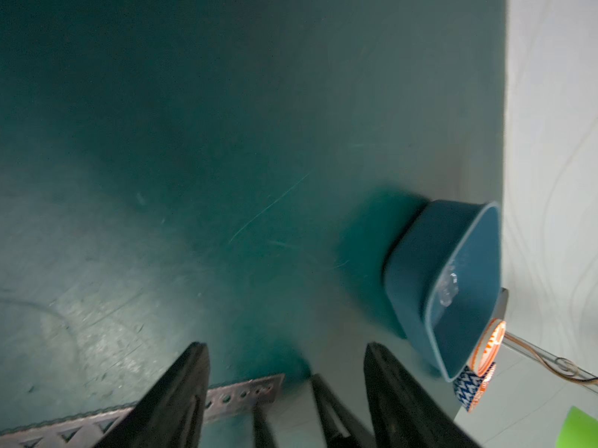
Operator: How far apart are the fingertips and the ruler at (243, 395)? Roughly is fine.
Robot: Around 17 centimeters.
